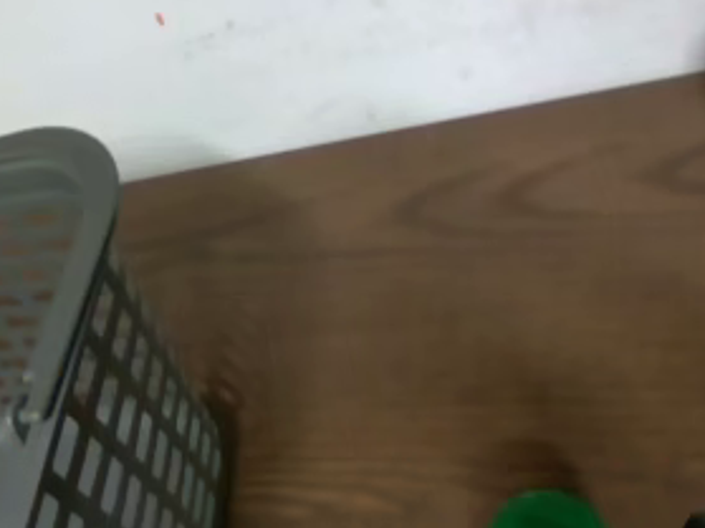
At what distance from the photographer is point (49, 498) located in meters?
0.330

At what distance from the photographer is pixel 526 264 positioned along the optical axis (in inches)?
24.66

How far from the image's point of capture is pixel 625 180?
64.8 cm

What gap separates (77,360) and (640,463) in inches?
14.01

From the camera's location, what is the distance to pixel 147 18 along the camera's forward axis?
66.0 centimetres

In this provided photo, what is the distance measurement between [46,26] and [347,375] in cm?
38.1

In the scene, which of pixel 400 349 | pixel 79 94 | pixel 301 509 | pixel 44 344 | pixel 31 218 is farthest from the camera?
pixel 79 94

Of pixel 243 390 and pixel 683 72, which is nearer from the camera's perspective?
pixel 243 390

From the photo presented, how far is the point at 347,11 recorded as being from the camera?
0.651m

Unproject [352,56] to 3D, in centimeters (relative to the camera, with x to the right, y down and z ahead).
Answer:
(-0.2, -17.2, 68.6)

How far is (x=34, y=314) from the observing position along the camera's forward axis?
520 millimetres

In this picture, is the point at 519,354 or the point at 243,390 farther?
the point at 243,390

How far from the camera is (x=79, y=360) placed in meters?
0.334

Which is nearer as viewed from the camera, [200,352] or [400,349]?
[400,349]

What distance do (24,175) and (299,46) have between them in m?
0.319

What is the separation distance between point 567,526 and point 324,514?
0.588 feet

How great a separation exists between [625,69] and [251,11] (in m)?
0.307

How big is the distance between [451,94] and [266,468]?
0.352 m

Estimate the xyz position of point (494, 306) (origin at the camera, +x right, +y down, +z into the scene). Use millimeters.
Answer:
(101, 31, 614)

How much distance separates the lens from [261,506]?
566 millimetres

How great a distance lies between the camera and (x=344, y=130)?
75.0 cm

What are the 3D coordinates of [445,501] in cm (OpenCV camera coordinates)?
(5.8, 15.3, 53.6)

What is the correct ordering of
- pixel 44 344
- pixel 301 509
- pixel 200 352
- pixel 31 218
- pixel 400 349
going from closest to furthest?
pixel 44 344 → pixel 31 218 → pixel 301 509 → pixel 400 349 → pixel 200 352
